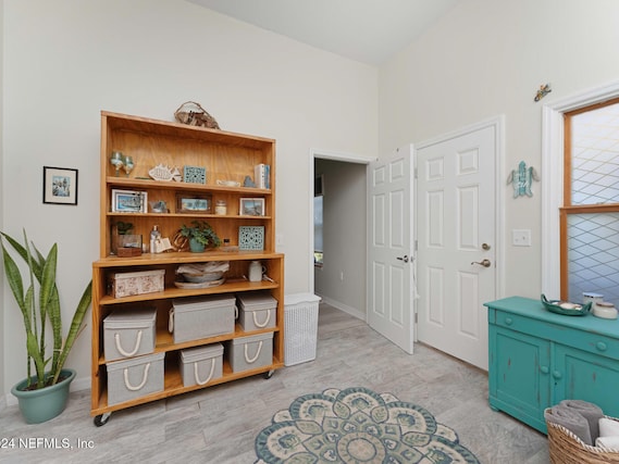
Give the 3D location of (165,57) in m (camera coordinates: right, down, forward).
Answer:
(-1.19, -1.47, 2.39)

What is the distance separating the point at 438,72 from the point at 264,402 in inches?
127

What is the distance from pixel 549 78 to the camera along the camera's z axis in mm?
1837

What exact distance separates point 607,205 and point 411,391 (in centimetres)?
176

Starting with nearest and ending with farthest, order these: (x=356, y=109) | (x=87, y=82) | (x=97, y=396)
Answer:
1. (x=97, y=396)
2. (x=87, y=82)
3. (x=356, y=109)

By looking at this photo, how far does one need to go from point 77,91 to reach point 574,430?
142 inches

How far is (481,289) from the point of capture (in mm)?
2278

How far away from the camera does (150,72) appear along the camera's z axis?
2.35 meters

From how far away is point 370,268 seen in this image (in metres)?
3.37

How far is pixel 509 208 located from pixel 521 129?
0.59 metres

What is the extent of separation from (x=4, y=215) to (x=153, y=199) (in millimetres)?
875

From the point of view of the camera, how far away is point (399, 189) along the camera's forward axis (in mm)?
2812

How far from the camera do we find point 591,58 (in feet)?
5.38

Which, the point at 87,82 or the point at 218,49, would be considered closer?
the point at 87,82

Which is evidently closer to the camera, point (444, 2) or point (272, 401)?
point (272, 401)

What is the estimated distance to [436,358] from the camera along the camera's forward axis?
2.53 m

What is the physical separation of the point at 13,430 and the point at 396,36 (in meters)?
4.29

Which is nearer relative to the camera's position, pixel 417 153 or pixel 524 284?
pixel 524 284

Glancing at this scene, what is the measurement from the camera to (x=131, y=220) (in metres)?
2.26

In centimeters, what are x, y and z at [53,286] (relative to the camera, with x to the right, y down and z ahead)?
(-165, 35, 189)

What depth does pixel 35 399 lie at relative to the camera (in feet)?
5.77

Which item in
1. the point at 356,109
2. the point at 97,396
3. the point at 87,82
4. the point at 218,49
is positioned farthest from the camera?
the point at 356,109

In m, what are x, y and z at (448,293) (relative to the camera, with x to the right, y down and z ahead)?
(1.32, 0.59, 2.56)
